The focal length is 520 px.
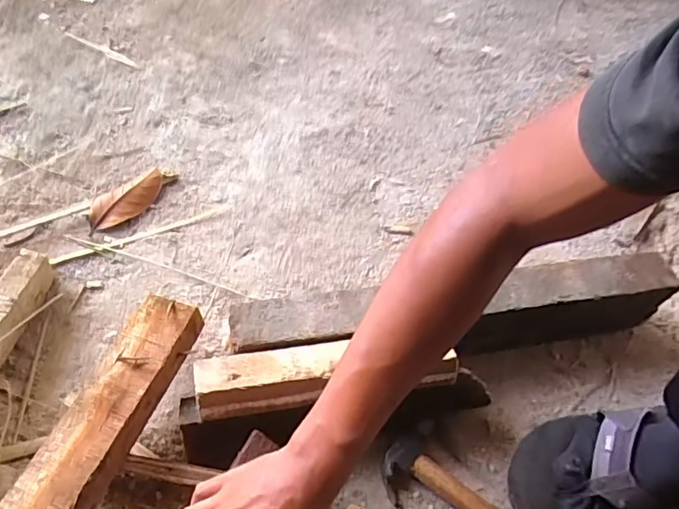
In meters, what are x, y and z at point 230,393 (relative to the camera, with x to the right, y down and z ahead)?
(-0.109, 0.137, 0.495)

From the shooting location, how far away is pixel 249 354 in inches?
21.09

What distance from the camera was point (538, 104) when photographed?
993 mm

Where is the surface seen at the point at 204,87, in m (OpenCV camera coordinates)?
(-0.245, -0.292, 0.924)

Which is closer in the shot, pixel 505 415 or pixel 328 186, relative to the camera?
pixel 505 415

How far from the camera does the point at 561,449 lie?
586mm

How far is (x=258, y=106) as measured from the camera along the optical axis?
0.926m

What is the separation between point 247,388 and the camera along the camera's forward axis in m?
0.499

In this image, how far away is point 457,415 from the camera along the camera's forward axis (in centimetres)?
59.8

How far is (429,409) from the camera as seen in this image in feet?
1.862

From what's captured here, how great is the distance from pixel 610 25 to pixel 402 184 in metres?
0.666

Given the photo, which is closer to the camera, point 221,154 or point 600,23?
point 221,154

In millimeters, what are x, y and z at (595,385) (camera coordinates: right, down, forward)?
(301, 160, 654)

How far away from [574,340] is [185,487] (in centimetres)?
50.7

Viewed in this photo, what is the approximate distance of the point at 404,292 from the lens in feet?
1.330

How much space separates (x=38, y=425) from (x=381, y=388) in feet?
1.282

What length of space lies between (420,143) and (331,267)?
1.028 feet

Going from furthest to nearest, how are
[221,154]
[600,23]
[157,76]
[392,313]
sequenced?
[600,23]
[157,76]
[221,154]
[392,313]

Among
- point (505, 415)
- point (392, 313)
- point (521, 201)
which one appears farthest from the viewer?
point (505, 415)

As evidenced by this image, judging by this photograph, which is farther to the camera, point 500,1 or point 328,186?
point 500,1

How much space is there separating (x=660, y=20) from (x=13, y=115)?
130.0 centimetres

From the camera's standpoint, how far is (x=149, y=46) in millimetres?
997

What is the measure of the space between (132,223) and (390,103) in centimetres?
49.4
